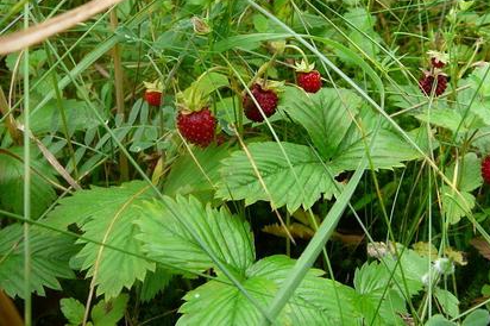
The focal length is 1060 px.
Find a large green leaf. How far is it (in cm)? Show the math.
Position in the image: (307, 164)
Edges: (217, 190), (426, 133)
Size in the image = sqrt((426 - 217)**2 + (190 - 133)**2) = 217 px
Actual size ~ 7.3 cm
Depth = focal length * actual size / size in the image = 1060 * 7.3 / 217 = 35.7 cm
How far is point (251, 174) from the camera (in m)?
0.35
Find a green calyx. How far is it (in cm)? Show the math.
Position in the image: (200, 91)
Edges: (180, 107), (224, 75)
Size in the image = sqrt((224 - 180)**2 + (107 - 75)**2) = 54 px
Actual size ~ 1.8 cm
Depth = focal length * actual size / size in the image = 1060 * 1.8 / 54 = 35.3 cm
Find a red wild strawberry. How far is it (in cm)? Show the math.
Position in the image: (198, 126)
Edges: (177, 114), (214, 136)
Size in the image = sqrt((214 - 177)**2 + (136 - 114)**2) = 43 px
Actual size ~ 1.4 cm
Depth = focal length * actual size / size in the image = 1060 * 1.4 / 43 = 34.5 cm
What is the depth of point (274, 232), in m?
0.38
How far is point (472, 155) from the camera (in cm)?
37.6
